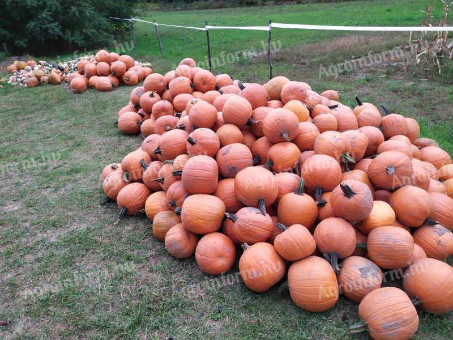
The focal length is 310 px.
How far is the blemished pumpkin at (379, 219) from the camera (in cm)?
267.6
